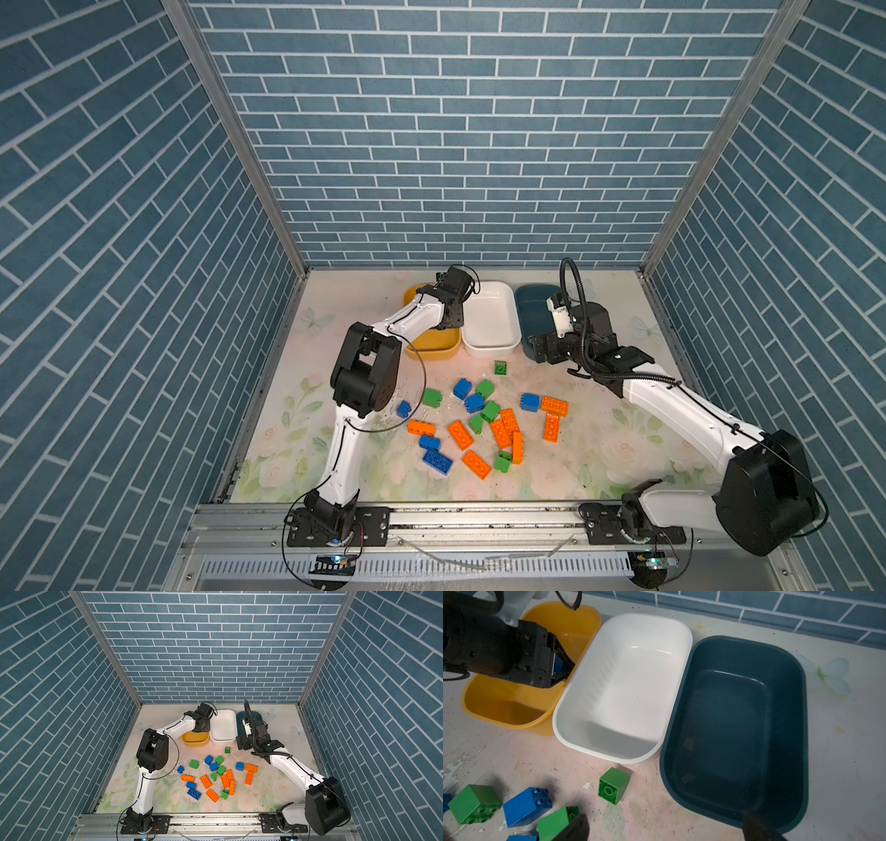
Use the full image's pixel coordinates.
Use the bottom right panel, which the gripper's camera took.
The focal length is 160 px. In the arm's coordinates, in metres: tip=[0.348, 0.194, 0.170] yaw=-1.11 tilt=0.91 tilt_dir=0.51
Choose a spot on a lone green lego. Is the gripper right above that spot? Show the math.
Lone green lego: pixel (613, 784)
Where the gripper would land: (670, 813)
Offset right in the picture ≈ -0.076 m
Offset up in the picture ≈ 0.033 m
Picture right, in the arm's axes = (cos(yaw), sin(yaw)) = (cos(-1.11), sin(-1.11)) = (0.445, -0.896)
Picture up, in the arm's axes = (-sin(yaw), cos(yaw)) = (0.896, 0.445)
Move = offset right × picture right + offset up × picture up = -0.076 × (0.445, -0.896) + 0.033 × (0.896, 0.445) = (-0.004, 0.083) m
New position = tip + move = (0.348, 0.194) + (-0.004, 0.083) = (0.344, 0.277) m
Distance to move = √((-0.004)² + 0.083²) = 0.083 m
Lined up (within 0.02 m)? 0.083 ≥ 0.02, so no
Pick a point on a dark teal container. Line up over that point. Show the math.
Dark teal container: pixel (729, 724)
Where the gripper would land: (670, 813)
Offset right in the picture ≈ 0.103 m
Offset up in the picture ≈ 0.122 m
Picture right, in the arm's axes = (cos(yaw), sin(yaw)) = (cos(-1.11), sin(-1.11)) = (0.445, -0.896)
Picture up, in the arm's axes = (-sin(yaw), cos(yaw)) = (0.896, 0.445)
Move = offset right × picture right + offset up × picture up = 0.103 × (0.445, -0.896) + 0.122 × (0.896, 0.445) = (0.155, -0.038) m
New position = tip + move = (0.348, 0.194) + (0.155, -0.038) = (0.503, 0.156) m
Distance to move = √(0.155² + (-0.038)²) = 0.160 m
Lined up before the move (within 0.02 m)? 0.160 ≥ 0.02, so no
